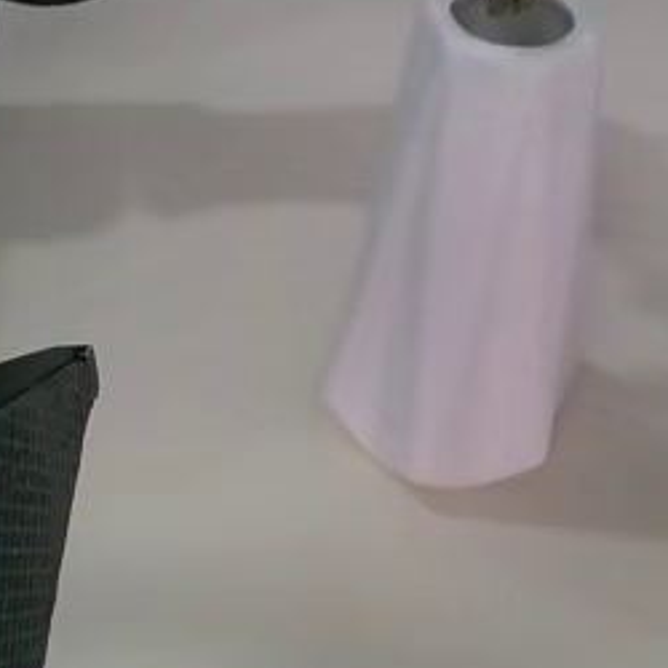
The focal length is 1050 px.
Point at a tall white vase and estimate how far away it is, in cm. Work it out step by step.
Pixel: (455, 359)
Edge pixels: (371, 211), (584, 264)
Size in the image = √((584 - 371)² + (264 - 211)²) = 219 px
Real size ≈ 5.6 cm
Depth = focal length · real size / size in the image = 1050 · 5.6 / 219 = 26.8 cm
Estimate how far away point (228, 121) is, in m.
0.451
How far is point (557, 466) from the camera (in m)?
0.333
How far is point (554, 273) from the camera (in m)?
0.267
